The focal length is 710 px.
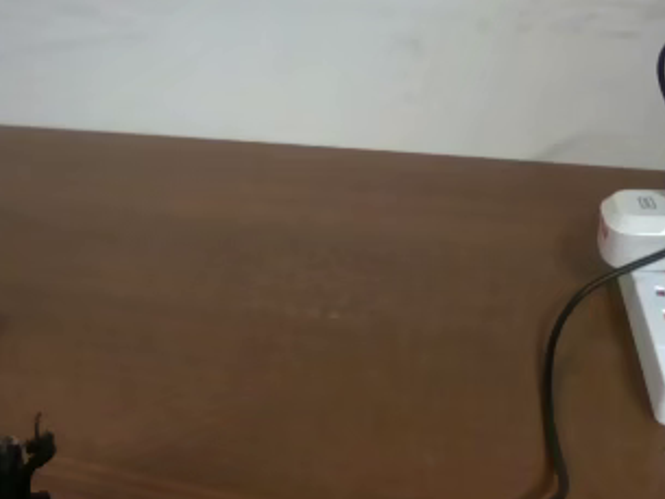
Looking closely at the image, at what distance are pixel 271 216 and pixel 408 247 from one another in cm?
11.3

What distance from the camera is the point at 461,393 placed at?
1.208 ft

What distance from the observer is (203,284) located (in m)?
0.466

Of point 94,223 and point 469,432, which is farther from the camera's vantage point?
point 94,223

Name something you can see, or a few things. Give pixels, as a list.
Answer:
- cable [546,384]

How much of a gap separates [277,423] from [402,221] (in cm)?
22.1

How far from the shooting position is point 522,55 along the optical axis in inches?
22.64

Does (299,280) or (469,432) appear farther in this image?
(299,280)

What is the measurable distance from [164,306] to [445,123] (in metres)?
0.305

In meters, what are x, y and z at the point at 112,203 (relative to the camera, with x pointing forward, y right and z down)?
(0.572, -0.174, -0.037)

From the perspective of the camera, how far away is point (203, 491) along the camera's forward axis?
0.322 m

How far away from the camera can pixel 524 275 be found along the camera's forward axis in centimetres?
46.3

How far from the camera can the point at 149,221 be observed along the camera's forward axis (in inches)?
21.43

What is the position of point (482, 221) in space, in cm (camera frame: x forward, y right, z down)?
(52.7, 11.4, -2.1)

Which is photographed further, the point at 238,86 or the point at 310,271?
the point at 238,86

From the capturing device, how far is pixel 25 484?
97 millimetres

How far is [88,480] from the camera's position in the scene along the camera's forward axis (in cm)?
33.0

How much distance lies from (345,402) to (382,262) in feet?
0.451
